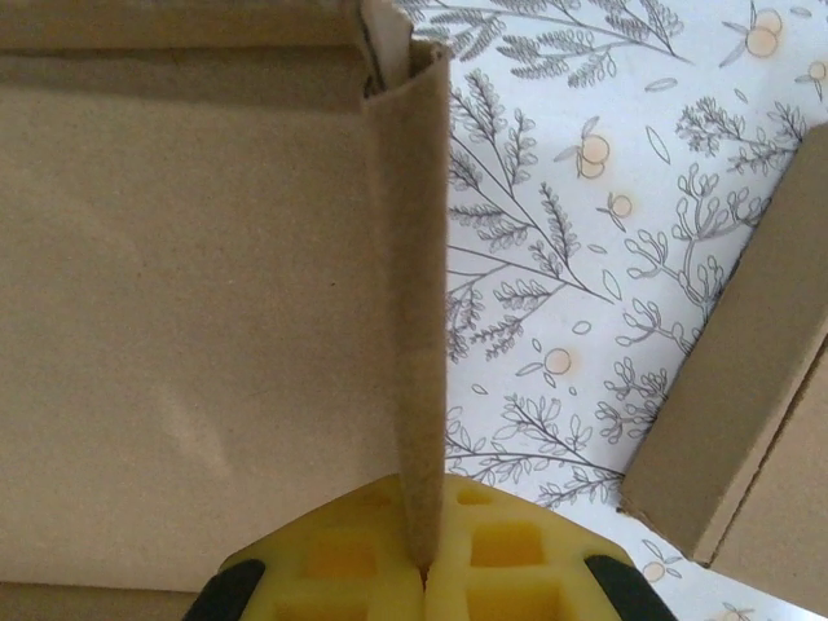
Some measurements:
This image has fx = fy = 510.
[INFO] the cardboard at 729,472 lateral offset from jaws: Right by 8.5 cm
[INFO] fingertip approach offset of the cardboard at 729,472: 3.6 cm
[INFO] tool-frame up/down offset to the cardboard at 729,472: Down by 2.7 cm
